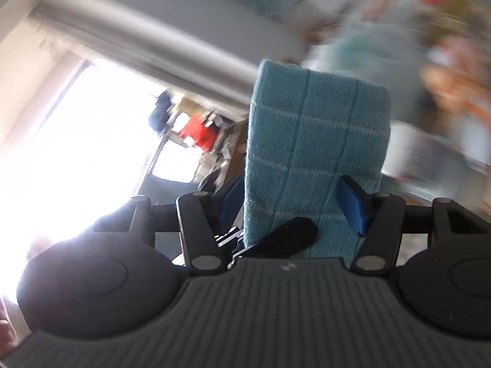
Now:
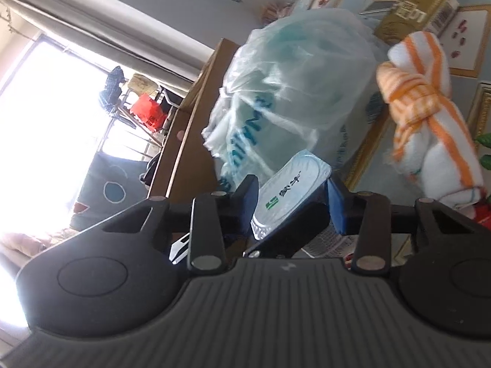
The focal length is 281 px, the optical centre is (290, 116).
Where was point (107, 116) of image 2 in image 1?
[157, 137]
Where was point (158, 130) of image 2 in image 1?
[210, 150]
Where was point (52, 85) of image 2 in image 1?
[100, 110]
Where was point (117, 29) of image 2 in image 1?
[165, 55]
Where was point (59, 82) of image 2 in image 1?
[106, 107]
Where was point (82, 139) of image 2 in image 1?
[132, 161]
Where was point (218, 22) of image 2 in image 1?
[264, 44]
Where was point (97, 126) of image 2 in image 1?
[147, 147]
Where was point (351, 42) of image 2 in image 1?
[405, 51]
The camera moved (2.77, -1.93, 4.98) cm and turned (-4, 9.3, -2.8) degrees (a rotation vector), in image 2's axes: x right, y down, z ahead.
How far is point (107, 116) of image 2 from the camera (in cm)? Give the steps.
Match in image 1: (157, 137)
Lens distortion: too large to triangulate
Estimated depth ~ 242.2 cm
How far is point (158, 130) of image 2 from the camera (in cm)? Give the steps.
Match in image 1: (210, 150)
Lens distortion: too large to triangulate
Estimated depth ~ 221.2 cm
